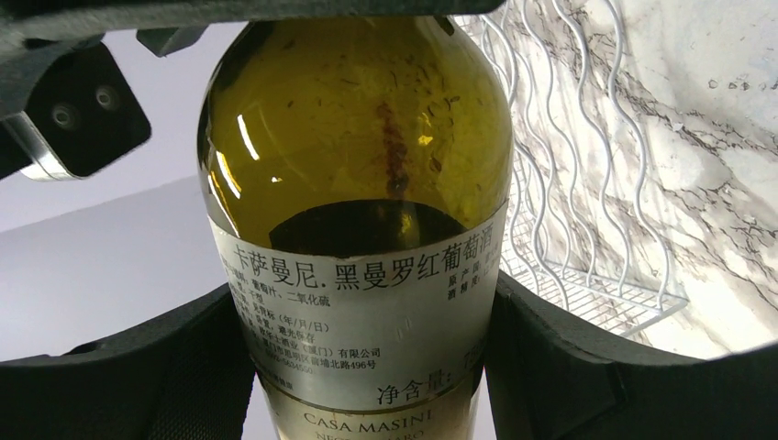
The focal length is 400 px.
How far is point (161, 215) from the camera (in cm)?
71.3
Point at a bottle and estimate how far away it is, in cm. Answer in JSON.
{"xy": [355, 148], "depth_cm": 6.8}
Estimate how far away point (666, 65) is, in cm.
28.0
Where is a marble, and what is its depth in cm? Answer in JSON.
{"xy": [698, 73], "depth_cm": 26.1}
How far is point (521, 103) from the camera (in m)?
0.450
